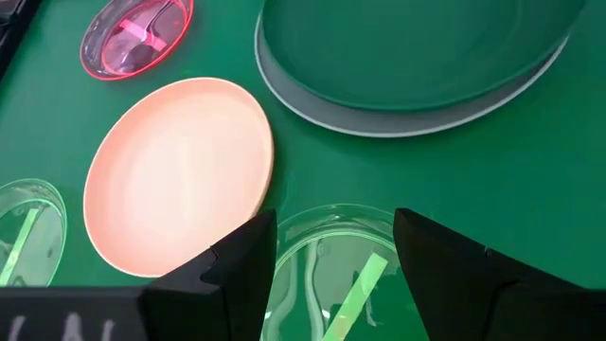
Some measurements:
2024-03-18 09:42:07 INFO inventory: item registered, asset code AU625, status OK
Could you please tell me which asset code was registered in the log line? The registered asset code is AU625.
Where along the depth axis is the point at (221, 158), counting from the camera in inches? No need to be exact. About 11 in.
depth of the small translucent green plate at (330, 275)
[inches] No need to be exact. About 8 in.
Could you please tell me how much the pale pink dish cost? I'm sorry, but the photo can't tell me what the pale pink dish cost.
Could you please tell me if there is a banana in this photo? No, there is no banana in the photo.
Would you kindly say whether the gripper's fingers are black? Yes, they are black.
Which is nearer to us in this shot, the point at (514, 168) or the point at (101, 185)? The point at (514, 168).
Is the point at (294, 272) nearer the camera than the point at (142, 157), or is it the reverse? The point at (294, 272).
